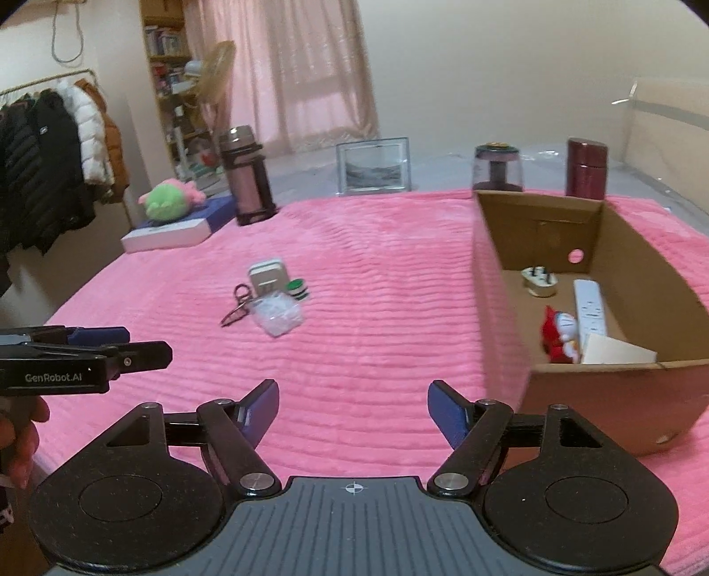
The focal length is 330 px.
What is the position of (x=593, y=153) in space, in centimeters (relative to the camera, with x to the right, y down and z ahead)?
(56.1, -35.2, 55.8)

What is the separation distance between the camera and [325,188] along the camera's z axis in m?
1.088

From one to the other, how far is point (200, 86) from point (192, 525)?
2.238m

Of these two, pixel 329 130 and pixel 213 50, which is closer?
pixel 213 50

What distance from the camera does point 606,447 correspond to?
5.6 cm

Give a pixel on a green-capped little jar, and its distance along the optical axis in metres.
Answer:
(297, 288), 0.507 metres

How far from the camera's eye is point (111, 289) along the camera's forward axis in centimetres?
71.5

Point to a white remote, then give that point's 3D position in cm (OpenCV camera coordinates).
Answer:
(589,313), at (30.7, 0.9, 34.9)

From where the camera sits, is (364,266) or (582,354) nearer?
(582,354)

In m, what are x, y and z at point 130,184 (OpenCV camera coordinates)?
(-1.369, -0.753, 1.633)

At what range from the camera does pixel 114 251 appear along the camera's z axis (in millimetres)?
1552

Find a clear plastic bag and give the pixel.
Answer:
[276,313]

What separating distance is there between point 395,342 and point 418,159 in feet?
3.731

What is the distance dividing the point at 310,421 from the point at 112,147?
1636mm

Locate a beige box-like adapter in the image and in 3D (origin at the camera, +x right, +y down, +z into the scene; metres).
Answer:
(266,276), at (-0.136, -0.047, 0.519)

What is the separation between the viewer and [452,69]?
113.0cm

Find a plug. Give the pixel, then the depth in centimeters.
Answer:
[538,282], 41.6 centimeters

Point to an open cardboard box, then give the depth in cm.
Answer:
(505, 311), 23.2 cm

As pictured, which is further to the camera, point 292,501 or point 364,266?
point 364,266

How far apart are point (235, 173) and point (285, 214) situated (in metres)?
0.192

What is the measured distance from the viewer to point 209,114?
211.8 centimetres

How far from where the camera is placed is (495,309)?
276 millimetres

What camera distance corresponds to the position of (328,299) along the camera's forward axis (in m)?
0.511
